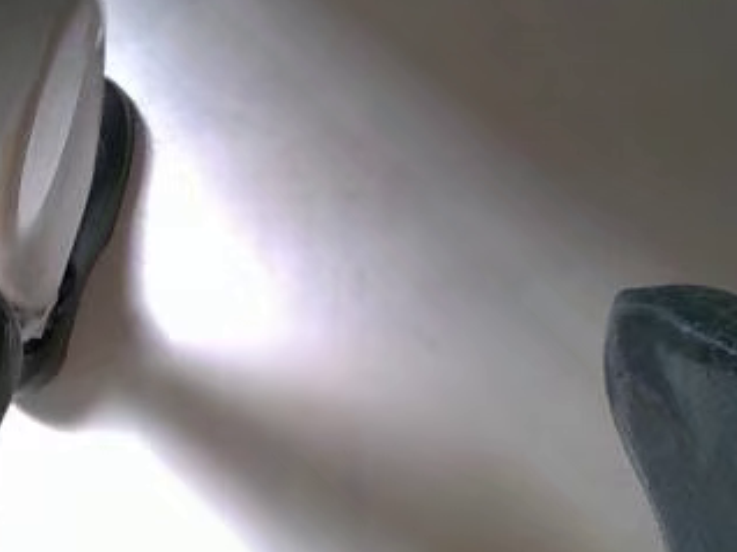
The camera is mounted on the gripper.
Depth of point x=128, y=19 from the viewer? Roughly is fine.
roughly 21 in
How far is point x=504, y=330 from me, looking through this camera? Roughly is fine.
roughly 24 in
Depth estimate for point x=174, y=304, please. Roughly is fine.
roughly 22 in
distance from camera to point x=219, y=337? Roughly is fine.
roughly 23 in
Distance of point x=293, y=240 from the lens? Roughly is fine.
roughly 23 in
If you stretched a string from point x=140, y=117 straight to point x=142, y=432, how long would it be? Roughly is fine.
roughly 8 in
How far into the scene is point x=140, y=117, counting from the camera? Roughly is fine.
roughly 21 in
